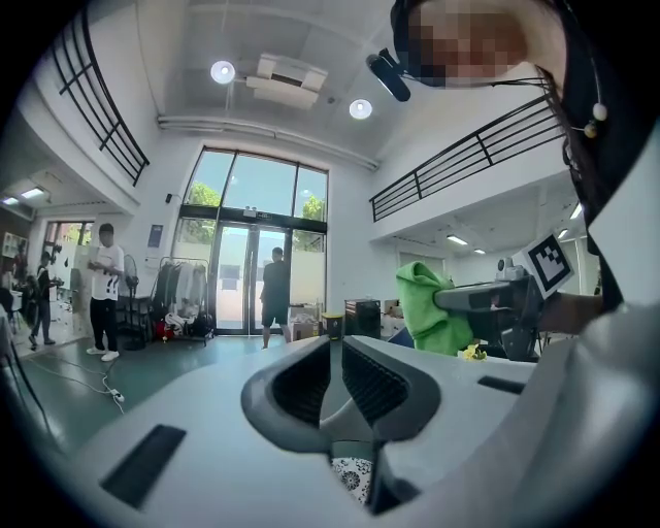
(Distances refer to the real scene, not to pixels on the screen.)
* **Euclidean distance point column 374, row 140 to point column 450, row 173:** 2555 millimeters
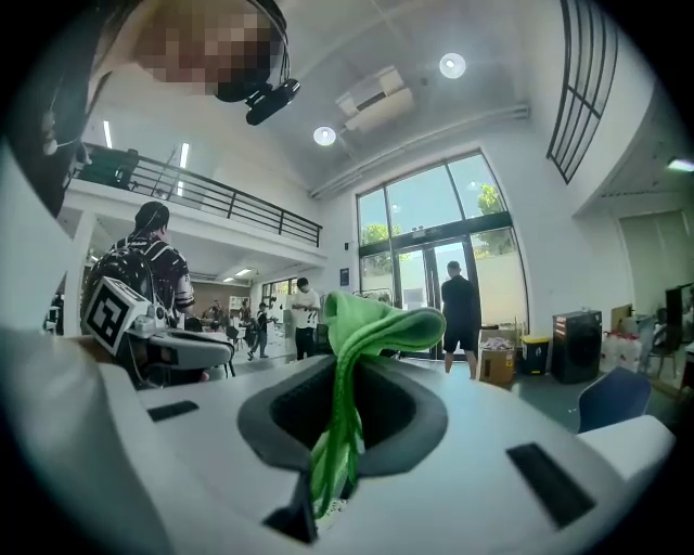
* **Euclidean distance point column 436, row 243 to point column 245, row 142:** 5040 millimeters
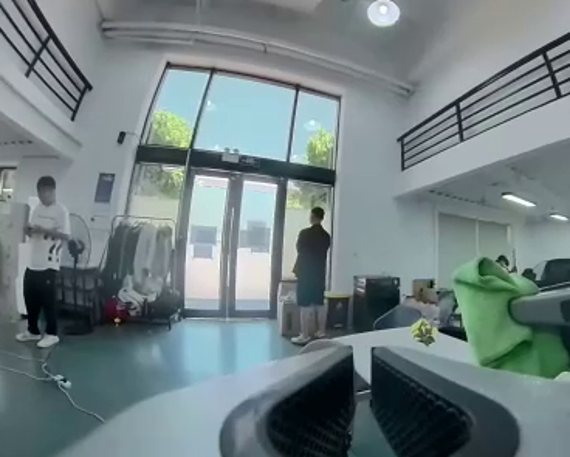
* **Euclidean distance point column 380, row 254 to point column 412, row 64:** 3994 millimeters
